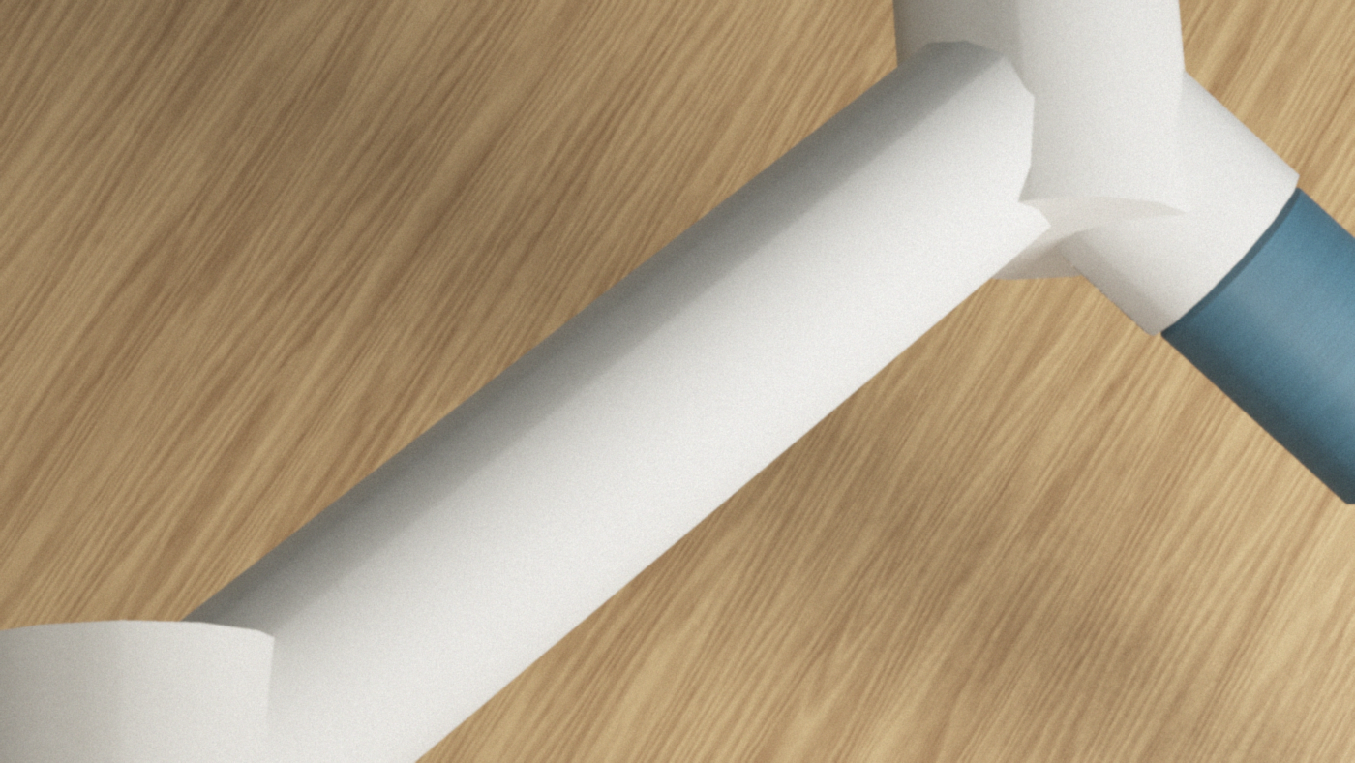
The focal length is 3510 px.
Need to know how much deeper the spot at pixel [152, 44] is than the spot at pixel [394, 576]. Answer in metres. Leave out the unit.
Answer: 0.47
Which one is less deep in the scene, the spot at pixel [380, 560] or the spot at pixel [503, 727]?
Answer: spot at pixel [380, 560]
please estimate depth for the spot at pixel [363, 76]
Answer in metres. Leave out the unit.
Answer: 1.31
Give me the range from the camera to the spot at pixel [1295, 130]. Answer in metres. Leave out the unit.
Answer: 1.30
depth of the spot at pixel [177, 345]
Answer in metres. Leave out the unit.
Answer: 1.28
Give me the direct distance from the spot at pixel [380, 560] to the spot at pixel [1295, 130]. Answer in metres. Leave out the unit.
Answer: 0.57
